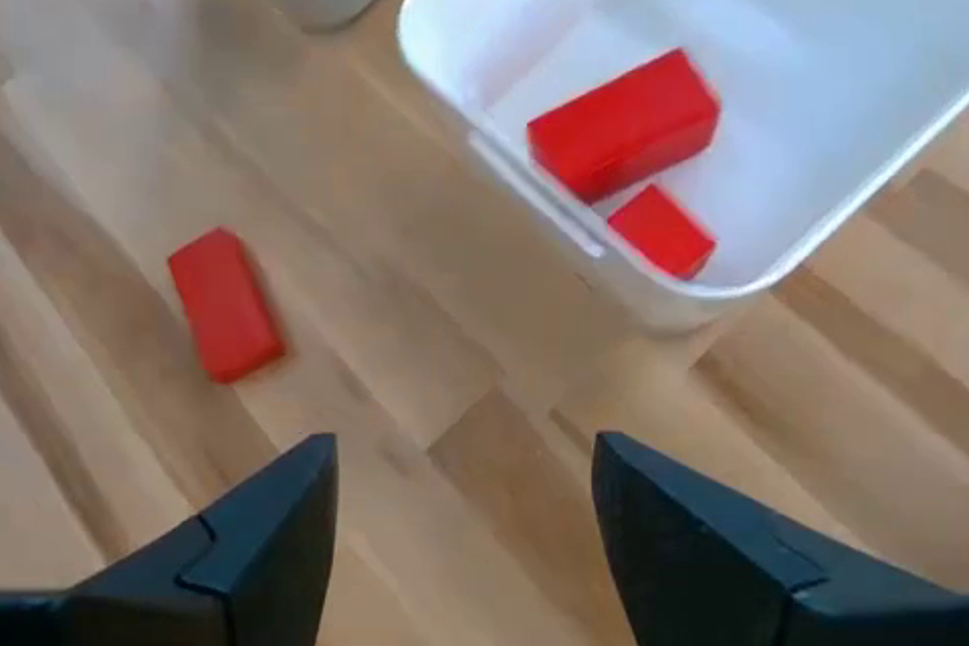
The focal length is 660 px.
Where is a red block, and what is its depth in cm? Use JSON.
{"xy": [624, 132], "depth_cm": 23.4}
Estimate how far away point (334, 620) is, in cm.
25.1
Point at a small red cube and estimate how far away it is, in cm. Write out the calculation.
Position in the image: (655, 225)
Opposite edges: (628, 202), (704, 265)
Size in the image = √((704 − 628)² + (265 − 202)²) = 99 px
Real size ≈ 3.4 cm
Distance from the camera = focal length × real size ÷ size in the image = 660 × 3.4 ÷ 99 = 22.7 cm
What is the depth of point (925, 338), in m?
0.23
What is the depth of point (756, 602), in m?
0.06
